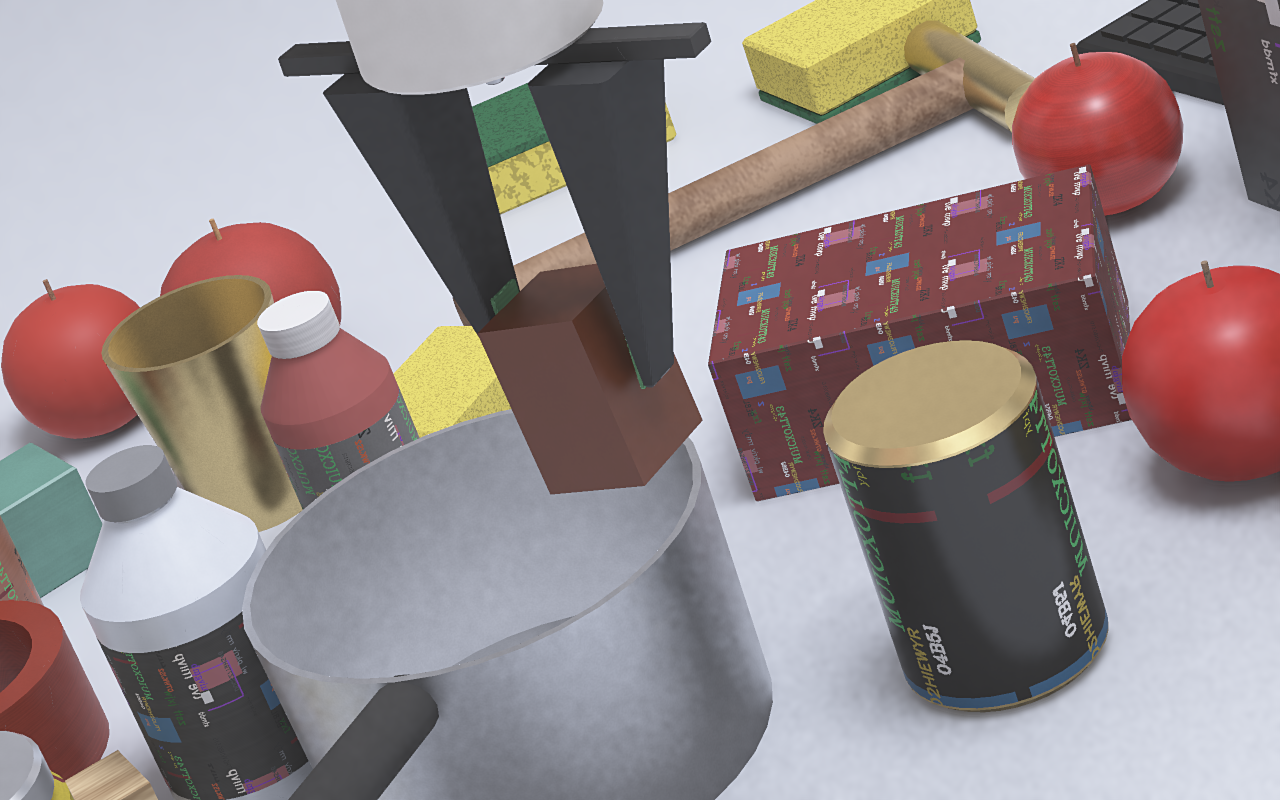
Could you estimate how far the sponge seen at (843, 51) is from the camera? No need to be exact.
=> Approximately 1.6 metres
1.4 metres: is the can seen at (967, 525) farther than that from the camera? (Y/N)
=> N
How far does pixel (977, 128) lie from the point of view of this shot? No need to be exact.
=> Approximately 1.5 metres
